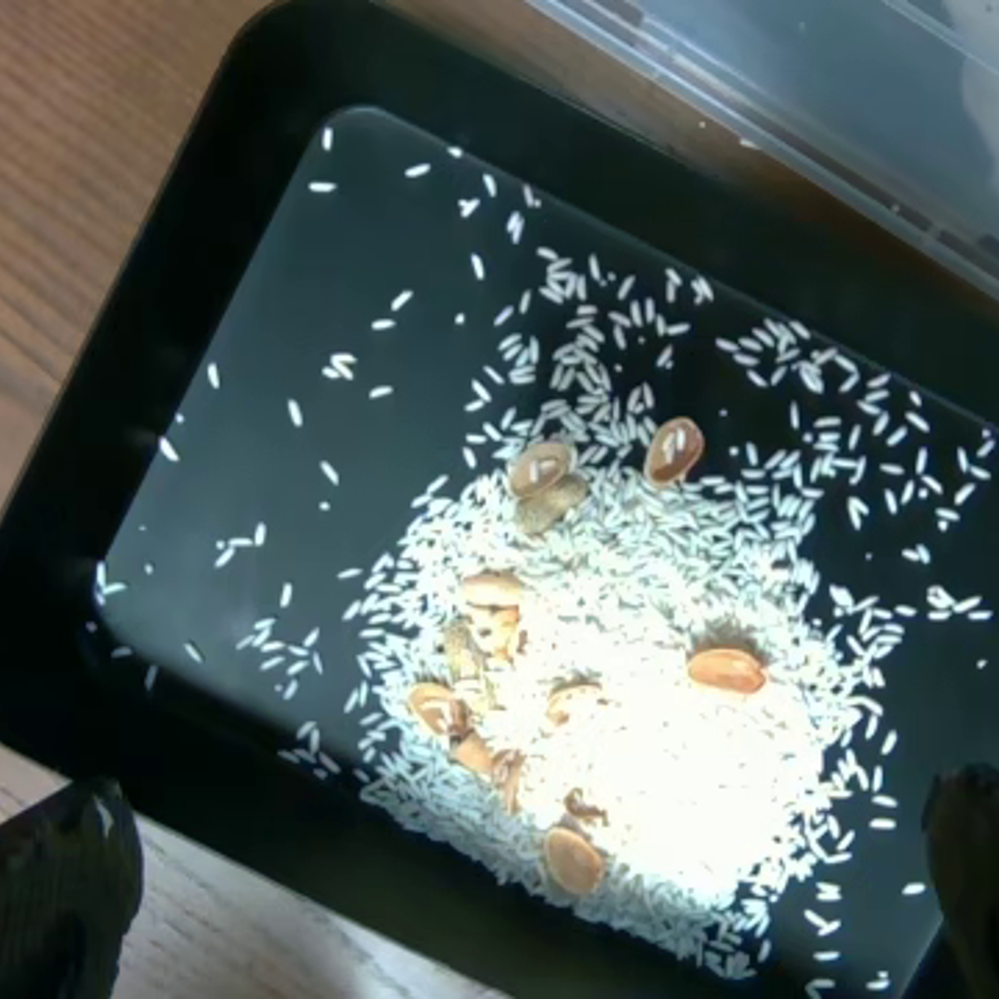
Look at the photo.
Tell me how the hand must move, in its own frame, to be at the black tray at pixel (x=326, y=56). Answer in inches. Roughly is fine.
2 inches left / 3 inches up / 7 inches forward.
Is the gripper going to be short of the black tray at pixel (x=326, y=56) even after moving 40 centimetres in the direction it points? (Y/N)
N.
